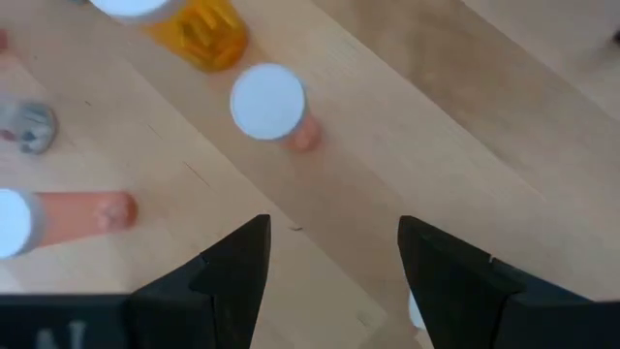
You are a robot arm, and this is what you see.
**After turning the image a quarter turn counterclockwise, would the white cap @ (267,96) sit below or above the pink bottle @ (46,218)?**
above

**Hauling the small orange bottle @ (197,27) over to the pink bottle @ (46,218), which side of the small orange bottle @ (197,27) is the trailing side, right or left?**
right

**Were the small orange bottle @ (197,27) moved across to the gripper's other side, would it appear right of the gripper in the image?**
yes

